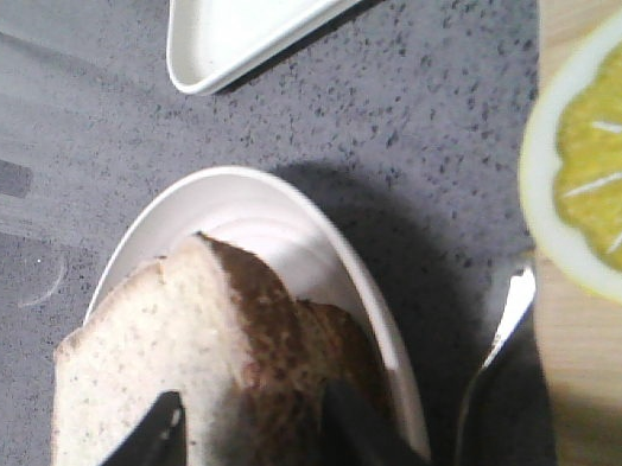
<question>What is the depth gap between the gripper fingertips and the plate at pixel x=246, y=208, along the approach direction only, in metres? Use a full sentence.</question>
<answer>For the fingertips to be even with the plate at pixel x=246, y=208, the arm must advance 0.091 metres.</answer>
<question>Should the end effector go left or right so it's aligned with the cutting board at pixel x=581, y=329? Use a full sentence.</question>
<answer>The cutting board at pixel x=581, y=329 lies to the gripper's right.</answer>
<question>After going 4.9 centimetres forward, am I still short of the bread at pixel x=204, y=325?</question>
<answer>No.</answer>
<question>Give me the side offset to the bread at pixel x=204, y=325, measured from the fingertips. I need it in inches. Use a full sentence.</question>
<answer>The lateral offset of the bread at pixel x=204, y=325 from the gripper fingertips is 0.5 inches left.</answer>
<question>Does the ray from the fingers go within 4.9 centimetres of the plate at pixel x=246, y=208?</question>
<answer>Yes.</answer>
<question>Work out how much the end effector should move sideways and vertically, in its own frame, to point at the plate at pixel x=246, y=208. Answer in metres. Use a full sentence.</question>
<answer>The sideways and vertical offset from the gripper's axis to the plate at pixel x=246, y=208 is 0.004 metres left and 0.022 metres up.</answer>
